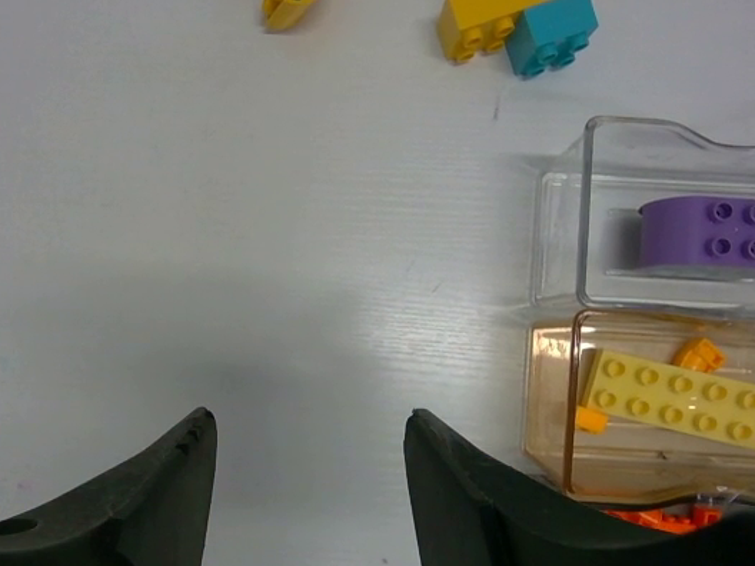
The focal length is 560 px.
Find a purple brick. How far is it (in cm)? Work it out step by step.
Pixel: (704, 232)
Opposite edges: (702, 195), (702, 267)
Span in the image = 267 - 195 = 72 px
True span ≈ 3.3 cm
Depth = focal length · true span / span in the image = 560 · 3.3 / 72 = 25.7 cm
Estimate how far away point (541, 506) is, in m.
0.082
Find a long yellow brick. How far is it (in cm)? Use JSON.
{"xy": [677, 403], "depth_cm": 27.3}
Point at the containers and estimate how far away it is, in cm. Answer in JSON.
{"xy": [562, 217], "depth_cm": 29.3}
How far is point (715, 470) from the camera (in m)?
0.287
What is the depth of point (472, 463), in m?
0.103
